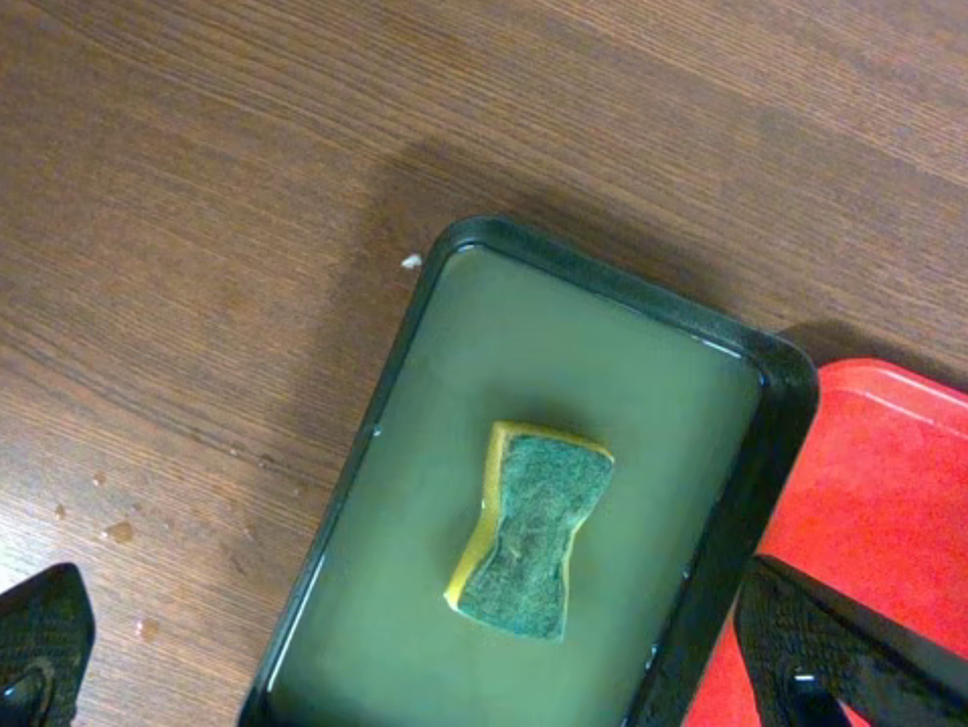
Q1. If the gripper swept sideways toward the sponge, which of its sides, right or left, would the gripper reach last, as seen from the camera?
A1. right

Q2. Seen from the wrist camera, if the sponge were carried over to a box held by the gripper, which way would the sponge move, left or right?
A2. left

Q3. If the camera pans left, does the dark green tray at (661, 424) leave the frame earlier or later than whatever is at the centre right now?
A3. earlier

